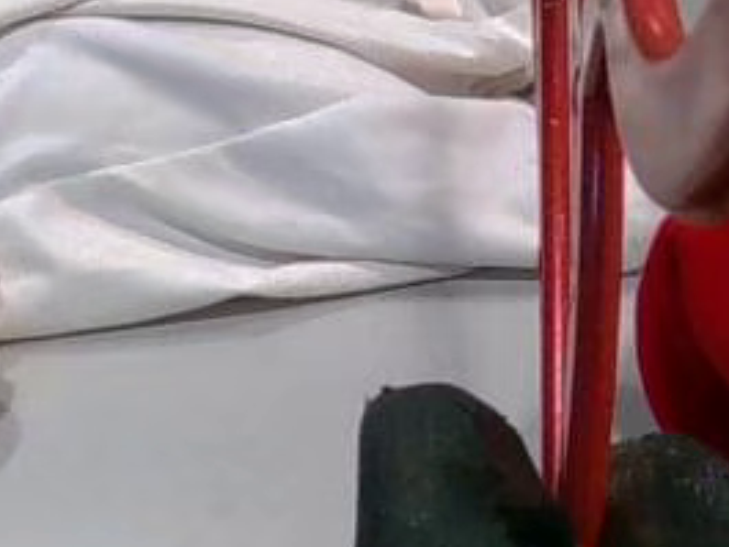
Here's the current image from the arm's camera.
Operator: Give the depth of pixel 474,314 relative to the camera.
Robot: 12.3 in
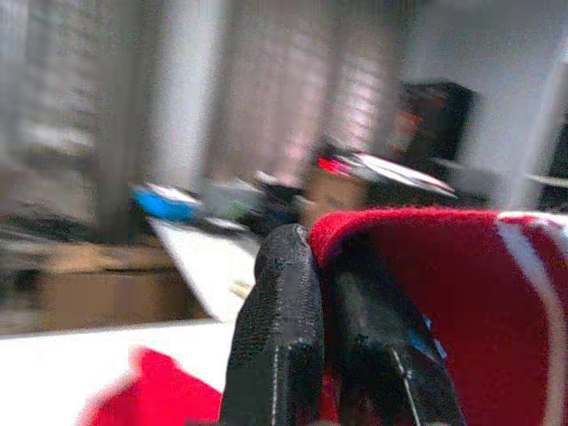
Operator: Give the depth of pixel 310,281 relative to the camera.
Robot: 2.6 in
